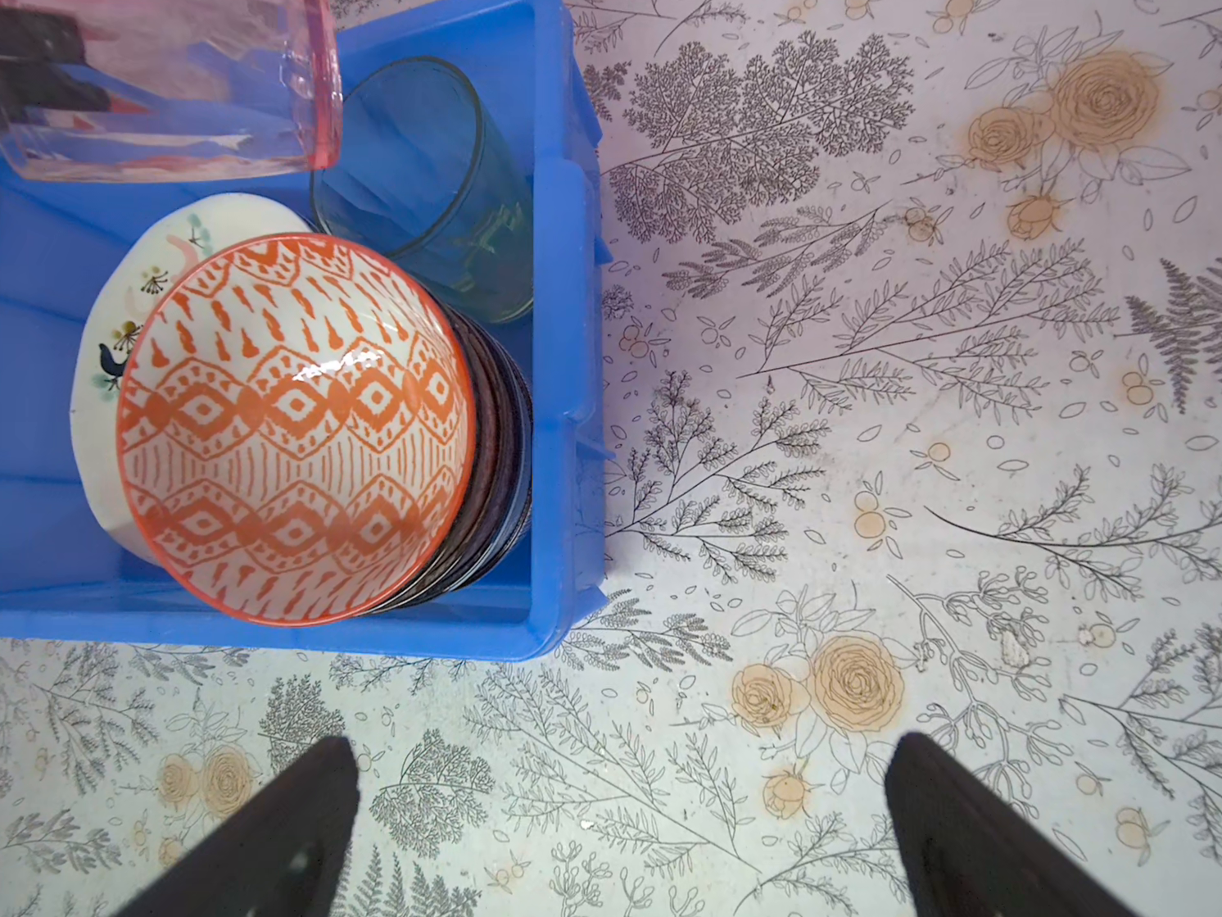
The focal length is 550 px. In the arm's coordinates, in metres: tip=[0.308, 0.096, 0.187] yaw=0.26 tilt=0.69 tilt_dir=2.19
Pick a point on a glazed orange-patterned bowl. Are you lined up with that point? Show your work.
Glazed orange-patterned bowl: pixel (296, 408)
Spot straight below the gripper: (718, 634)
Error right in the picture: about -0.154 m
Error up in the picture: about 0.089 m
Picture right, in the arm's axes = (cos(yaw), sin(yaw)) = (cos(0.26), sin(0.26)) = (0.966, 0.257)
Picture up, in the arm's axes = (-sin(yaw), cos(yaw)) = (-0.257, 0.966)
Move = error right * picture right + error up * picture up = -0.154 * (0.966, 0.257) + 0.089 * (-0.257, 0.966) = (-0.172, 0.046) m
Target = tip + move = (0.308, 0.096) + (-0.172, 0.046) = (0.136, 0.142) m
Distance to move = sqrt((-0.172)^2 + 0.046^2) = 0.178 m
Lined up (within 0.02 m)? 0.178 >= 0.02, so no
